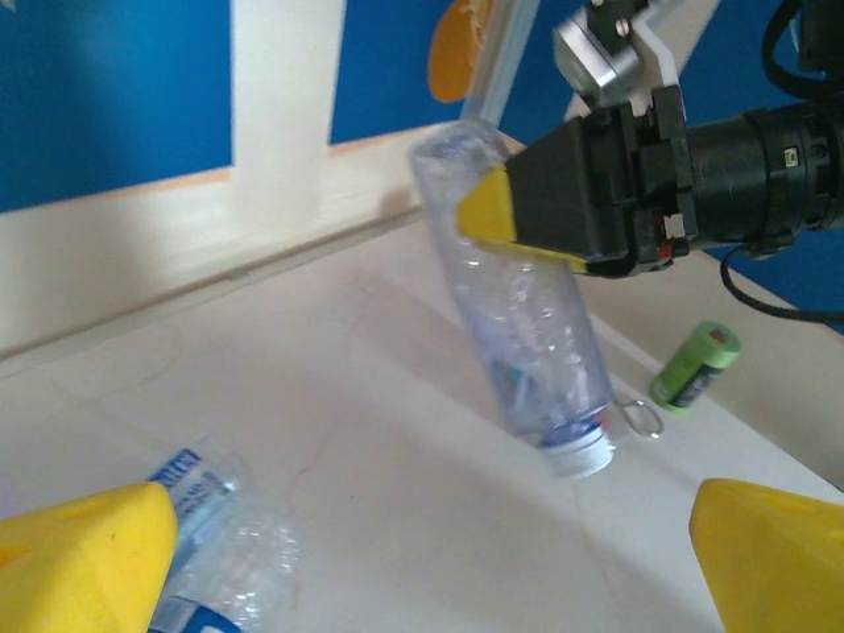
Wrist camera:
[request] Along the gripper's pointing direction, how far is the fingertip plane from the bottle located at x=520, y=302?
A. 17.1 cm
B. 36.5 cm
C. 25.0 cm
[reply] A
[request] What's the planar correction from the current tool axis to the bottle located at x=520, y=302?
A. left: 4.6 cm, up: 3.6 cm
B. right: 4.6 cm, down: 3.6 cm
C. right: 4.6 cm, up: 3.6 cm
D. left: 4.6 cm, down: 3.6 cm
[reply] B
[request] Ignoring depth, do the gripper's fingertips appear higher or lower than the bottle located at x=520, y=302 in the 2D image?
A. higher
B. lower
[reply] B
